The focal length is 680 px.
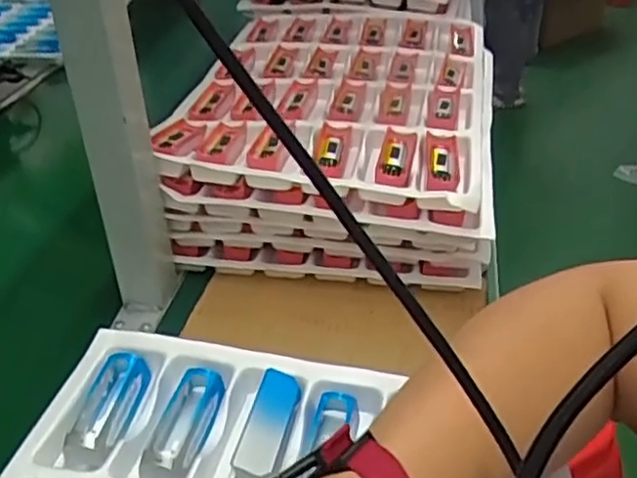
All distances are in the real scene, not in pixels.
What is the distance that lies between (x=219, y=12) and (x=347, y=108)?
45.1 cm

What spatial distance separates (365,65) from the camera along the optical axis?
2.612 ft

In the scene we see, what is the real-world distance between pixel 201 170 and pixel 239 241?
0.298ft

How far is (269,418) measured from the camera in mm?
422

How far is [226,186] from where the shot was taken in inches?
23.45

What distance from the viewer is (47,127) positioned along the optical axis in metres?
1.155

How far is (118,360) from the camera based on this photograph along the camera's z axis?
1.505 ft

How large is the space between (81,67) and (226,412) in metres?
0.271

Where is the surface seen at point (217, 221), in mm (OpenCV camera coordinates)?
(-93, -16, 617)

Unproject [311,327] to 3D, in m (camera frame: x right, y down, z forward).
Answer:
(-0.007, 0.080, 0.614)

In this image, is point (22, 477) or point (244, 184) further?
point (244, 184)

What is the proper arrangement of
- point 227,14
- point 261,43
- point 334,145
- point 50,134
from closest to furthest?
1. point 334,145
2. point 261,43
3. point 227,14
4. point 50,134

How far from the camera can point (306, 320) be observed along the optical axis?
0.618 m

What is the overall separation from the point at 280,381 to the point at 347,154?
0.271 metres

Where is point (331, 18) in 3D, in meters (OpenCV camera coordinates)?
(0.019, -0.317, 0.963)

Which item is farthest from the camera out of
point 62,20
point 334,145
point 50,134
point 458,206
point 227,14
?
point 50,134

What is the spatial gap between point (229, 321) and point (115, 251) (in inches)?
4.76

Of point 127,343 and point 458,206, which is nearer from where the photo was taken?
point 127,343

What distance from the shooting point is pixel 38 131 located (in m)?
1.152

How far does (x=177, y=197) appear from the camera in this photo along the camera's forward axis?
60.3cm

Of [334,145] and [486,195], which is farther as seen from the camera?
[334,145]

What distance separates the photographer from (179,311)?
68.1cm

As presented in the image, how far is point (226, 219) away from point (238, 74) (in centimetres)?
38.7
